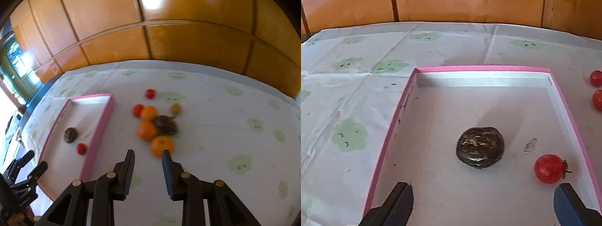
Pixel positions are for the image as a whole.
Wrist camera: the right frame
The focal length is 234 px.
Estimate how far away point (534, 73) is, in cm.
30.5
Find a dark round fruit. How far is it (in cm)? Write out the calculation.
Position in the image: (481, 148)
Edges: (456, 147), (504, 147)
Size in pixels = 504 − 456 = 48 px
Physical size ≈ 4.5 cm
Depth = focal length × physical size / size in pixels = 234 × 4.5 / 48 = 21.9 cm
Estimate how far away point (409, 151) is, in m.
0.235
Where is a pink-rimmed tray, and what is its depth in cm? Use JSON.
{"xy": [572, 132], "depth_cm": 22.7}
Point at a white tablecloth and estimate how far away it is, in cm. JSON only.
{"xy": [306, 123], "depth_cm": 27.0}
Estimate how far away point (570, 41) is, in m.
0.452
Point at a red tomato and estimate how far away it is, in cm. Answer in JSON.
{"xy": [548, 168], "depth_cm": 19.7}
